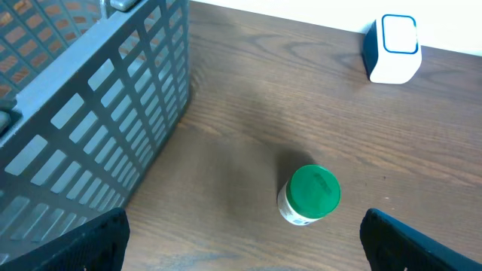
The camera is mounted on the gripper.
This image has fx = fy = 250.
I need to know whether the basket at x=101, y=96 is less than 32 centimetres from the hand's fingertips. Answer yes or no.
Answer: yes
